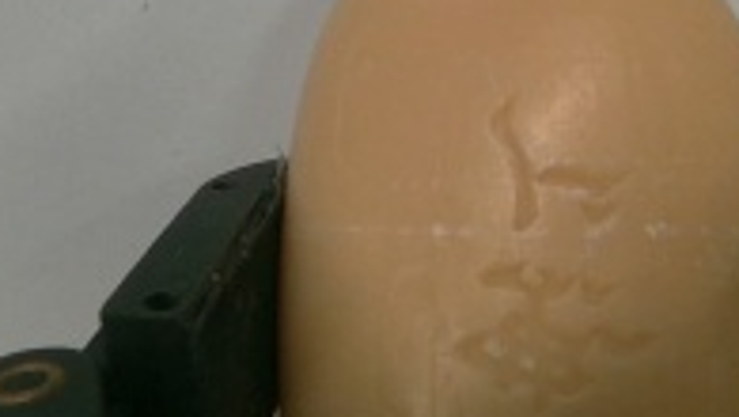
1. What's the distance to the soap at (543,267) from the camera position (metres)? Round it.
Estimated at 0.07 metres.
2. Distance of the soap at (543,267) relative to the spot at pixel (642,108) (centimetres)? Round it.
Roughly 2 centimetres in a straight line.
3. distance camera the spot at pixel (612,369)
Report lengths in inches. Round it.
Depth: 3 inches.
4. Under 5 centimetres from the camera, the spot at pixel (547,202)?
No
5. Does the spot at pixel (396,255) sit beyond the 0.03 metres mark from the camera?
Yes
